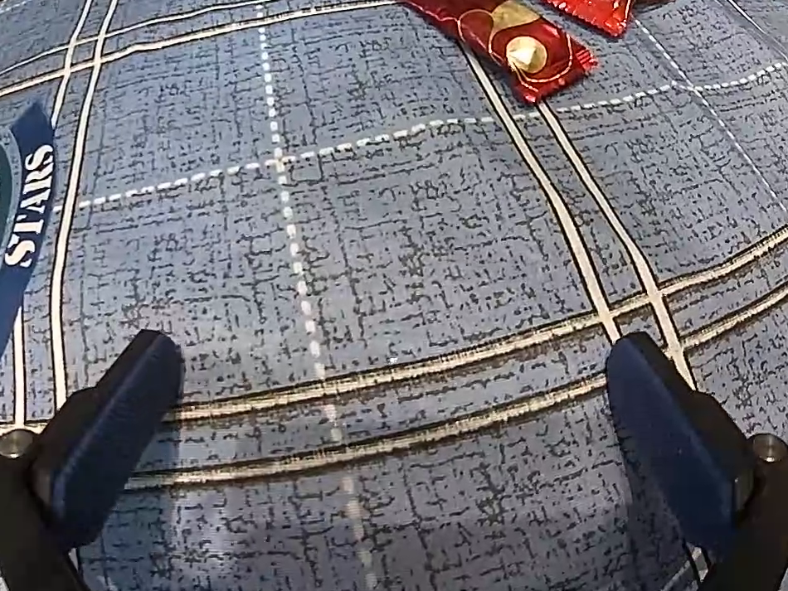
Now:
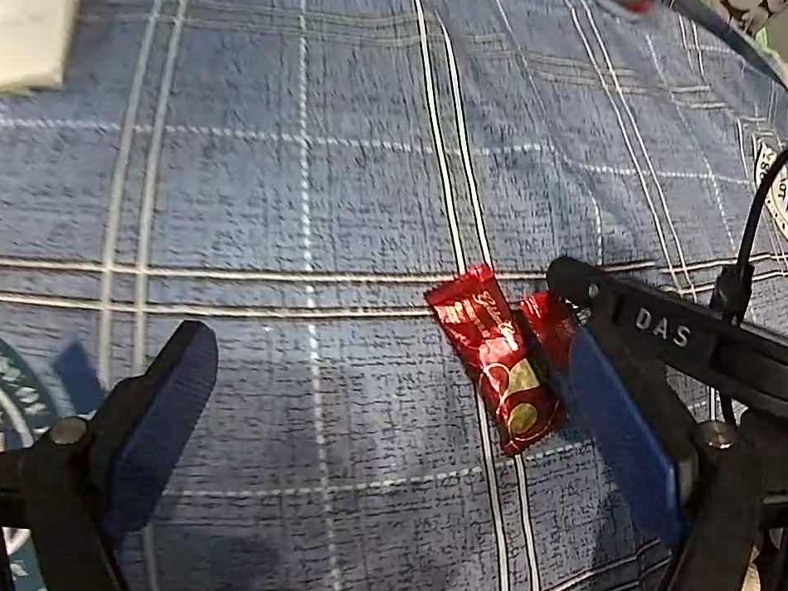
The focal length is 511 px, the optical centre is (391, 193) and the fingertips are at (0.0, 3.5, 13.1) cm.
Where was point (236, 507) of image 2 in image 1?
[167, 200]
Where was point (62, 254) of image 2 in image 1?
[36, 52]
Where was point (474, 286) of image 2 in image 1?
out of view
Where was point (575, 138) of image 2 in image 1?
out of view
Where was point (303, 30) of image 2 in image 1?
out of view
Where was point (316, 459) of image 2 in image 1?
[267, 132]
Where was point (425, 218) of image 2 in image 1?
out of view
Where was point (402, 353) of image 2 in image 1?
[363, 26]
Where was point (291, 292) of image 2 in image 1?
[240, 12]
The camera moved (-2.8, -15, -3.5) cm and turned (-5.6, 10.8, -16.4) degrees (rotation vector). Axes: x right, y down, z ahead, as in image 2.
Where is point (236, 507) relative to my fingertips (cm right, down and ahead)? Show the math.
Same point in image 1: (167, 200)
Lens distortion: too large to triangulate
Estimated depth ≈ 15.7 cm
Right of the camera ≈ -5.7 cm
Down from the camera ≈ 11.7 cm
From the fingertips = (right, down, depth) - fingertips = (-5.7, 11.7, 15.7) - (0.0, 3.5, 13.1) = (-5.7, 8.2, 2.6) cm
Would the fingertips close on that exact spot? no
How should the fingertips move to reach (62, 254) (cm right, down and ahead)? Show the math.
Same point in image 1: (36, 52)
Lens distortion: too large to triangulate
Estimated depth ≈ 17.7 cm
Right of the camera ≈ -13.5 cm
Down from the camera ≈ 2.5 cm
From the fingertips = (right, down, depth) - fingertips = (-13.5, 2.5, 17.7) - (0.0, 3.5, 13.1) = (-13.5, -1.0, 4.6) cm
Would the fingertips close on that exact spot? no
